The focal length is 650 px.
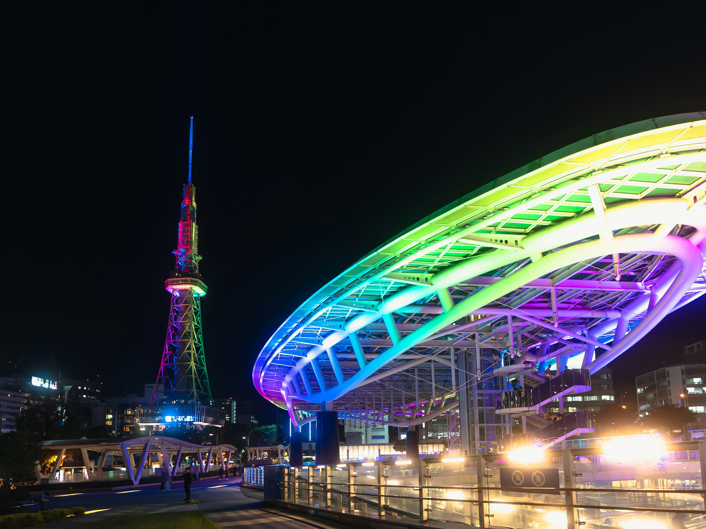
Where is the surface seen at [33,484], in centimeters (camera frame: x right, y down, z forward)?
(-2113, 1454, 4223)

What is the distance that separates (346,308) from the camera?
3669 centimetres

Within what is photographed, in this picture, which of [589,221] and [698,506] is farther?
[589,221]

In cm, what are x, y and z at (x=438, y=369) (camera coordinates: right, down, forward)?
(840, 1037, 6367)

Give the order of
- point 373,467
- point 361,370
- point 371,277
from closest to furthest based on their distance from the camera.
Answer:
point 373,467 → point 371,277 → point 361,370

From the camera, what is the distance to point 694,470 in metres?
7.75

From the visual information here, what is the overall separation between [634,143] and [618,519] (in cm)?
1392

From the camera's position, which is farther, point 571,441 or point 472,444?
point 472,444

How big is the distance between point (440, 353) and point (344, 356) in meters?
7.72

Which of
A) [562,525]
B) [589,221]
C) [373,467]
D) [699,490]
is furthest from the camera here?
[589,221]

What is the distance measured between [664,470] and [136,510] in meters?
17.7

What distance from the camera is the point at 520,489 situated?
8.80 m

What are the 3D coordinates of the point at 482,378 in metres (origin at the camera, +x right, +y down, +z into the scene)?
(9.00, 7.92, 45.12)

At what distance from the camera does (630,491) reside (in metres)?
6.91

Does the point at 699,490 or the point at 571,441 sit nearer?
the point at 699,490

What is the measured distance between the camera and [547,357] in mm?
43676

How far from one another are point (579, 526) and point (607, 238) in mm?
17448

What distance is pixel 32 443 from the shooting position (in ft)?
164

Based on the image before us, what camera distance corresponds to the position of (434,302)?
39338mm

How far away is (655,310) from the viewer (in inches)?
1330

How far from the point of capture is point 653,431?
184ft

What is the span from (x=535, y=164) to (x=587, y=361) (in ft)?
83.5

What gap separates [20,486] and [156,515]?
72.2ft
